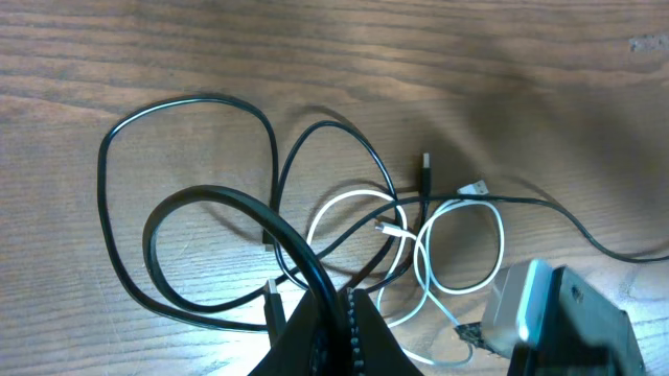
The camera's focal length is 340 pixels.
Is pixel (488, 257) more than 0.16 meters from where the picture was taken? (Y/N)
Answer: Y
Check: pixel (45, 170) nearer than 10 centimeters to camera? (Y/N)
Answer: N
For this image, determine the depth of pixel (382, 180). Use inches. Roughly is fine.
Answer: 11 inches
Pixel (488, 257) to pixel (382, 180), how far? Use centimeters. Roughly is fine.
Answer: 13 centimeters
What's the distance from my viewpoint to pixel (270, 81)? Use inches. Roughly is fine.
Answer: 10 inches
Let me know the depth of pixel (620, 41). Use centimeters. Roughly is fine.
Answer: 34 centimeters
